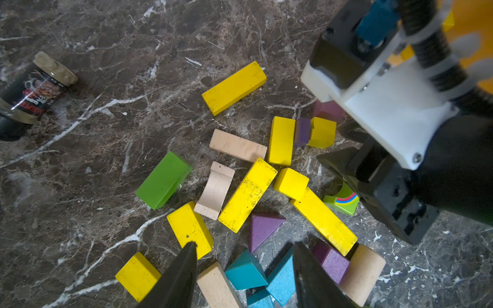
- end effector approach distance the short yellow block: 7.8 cm
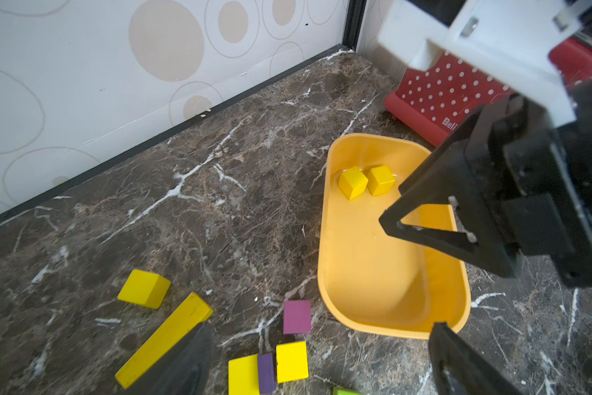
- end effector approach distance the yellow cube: 7.7 cm
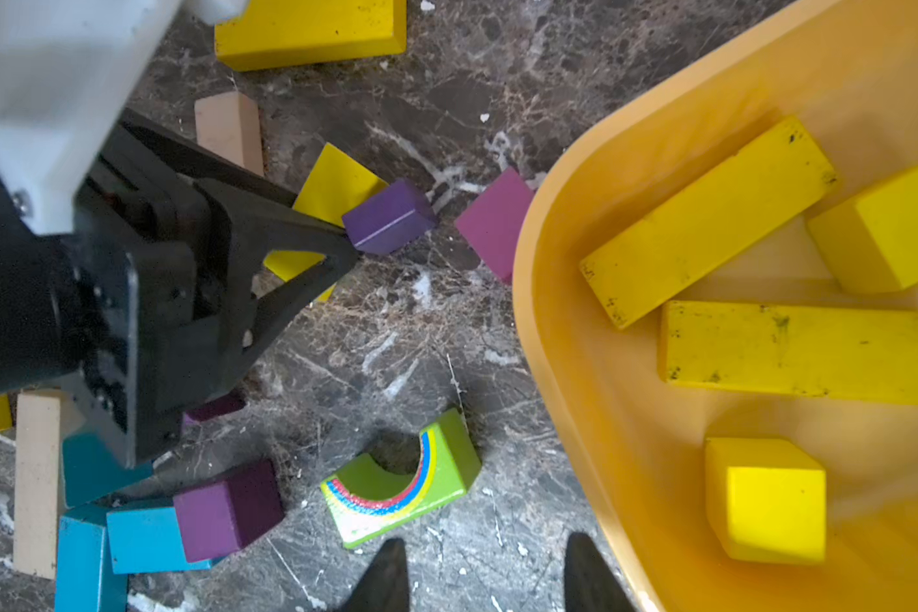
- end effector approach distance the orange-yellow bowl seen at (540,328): 4.9 cm
